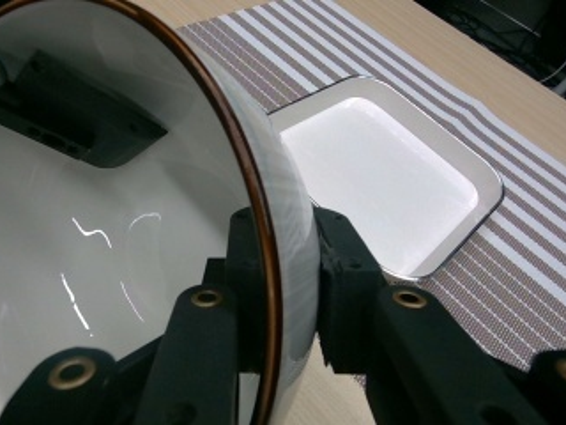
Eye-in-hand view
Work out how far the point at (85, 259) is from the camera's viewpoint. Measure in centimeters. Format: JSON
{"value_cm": 15}

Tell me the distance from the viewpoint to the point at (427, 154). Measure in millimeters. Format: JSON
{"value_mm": 320}

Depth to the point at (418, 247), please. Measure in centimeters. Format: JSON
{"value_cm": 26}

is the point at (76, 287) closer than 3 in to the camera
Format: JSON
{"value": false}

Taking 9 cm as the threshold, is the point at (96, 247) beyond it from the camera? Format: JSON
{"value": true}

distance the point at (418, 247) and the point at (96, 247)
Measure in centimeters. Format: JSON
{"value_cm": 20}

